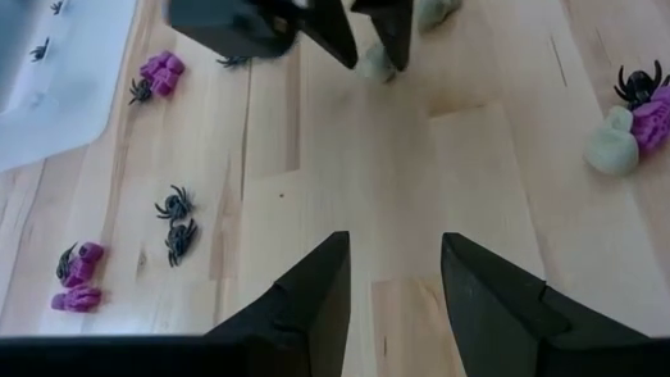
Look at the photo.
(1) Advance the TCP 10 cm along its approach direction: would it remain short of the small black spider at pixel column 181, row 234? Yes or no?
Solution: yes
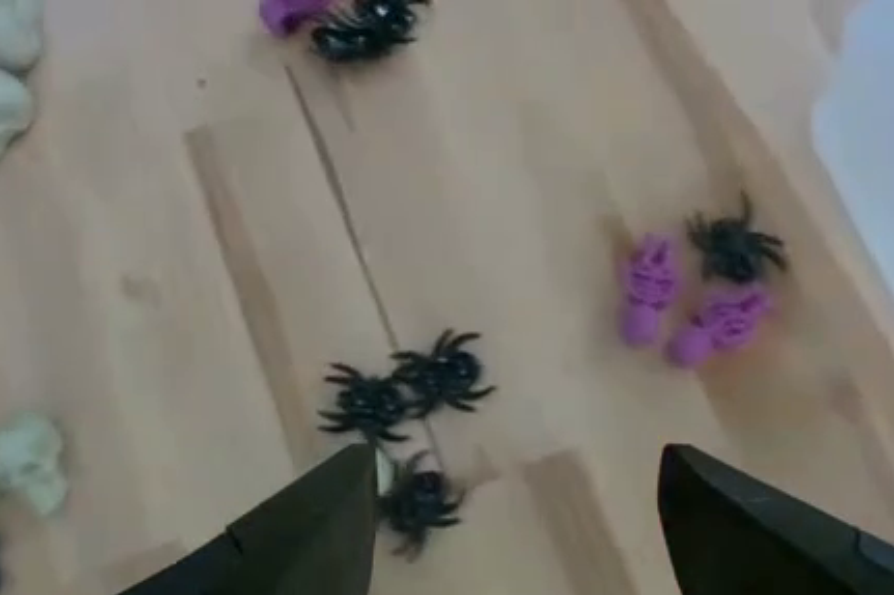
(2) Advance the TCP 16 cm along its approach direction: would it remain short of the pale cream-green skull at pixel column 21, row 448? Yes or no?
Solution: no
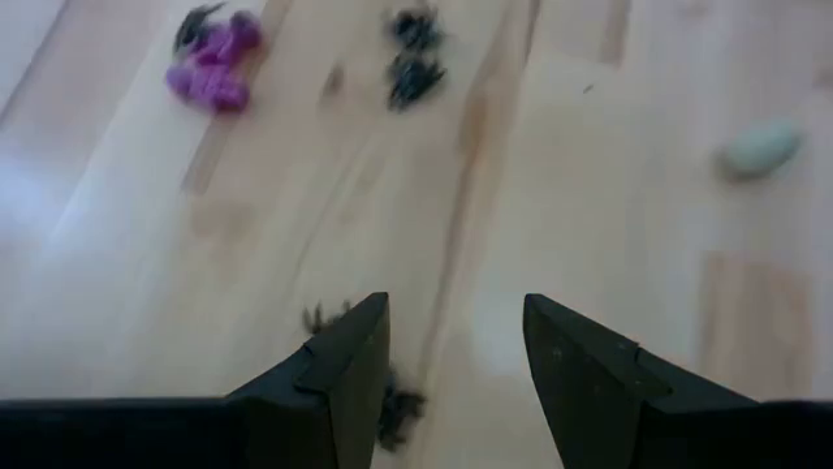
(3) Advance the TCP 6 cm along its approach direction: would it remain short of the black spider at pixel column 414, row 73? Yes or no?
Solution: yes
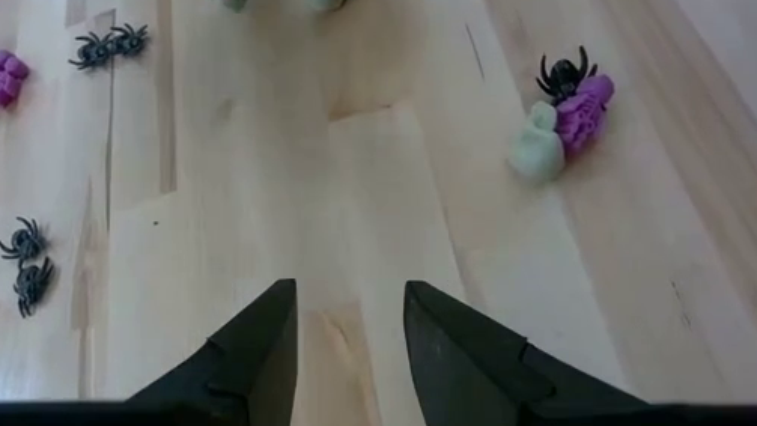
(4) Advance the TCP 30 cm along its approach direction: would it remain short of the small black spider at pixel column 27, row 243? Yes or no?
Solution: no
